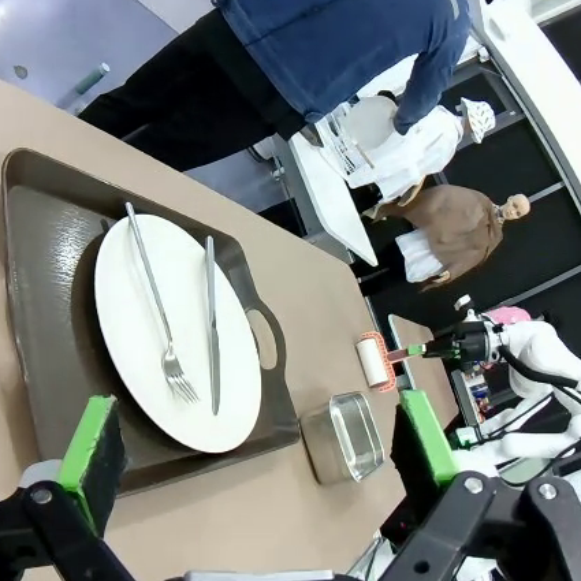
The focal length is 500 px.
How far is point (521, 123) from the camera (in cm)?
398.8
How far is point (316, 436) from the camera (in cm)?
64.3
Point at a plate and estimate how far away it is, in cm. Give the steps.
Position in the image: (178, 331)
Opposite edges: (124, 219), (229, 449)
Size in pixels = sqrt((229 - 124)^2 + (449 - 219)^2) = 253 px
Actual size: about 24.8 cm
Depth = focal length * actual size / size in pixels = 500 * 24.8 / 253 = 49.0 cm
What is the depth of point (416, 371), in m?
2.200
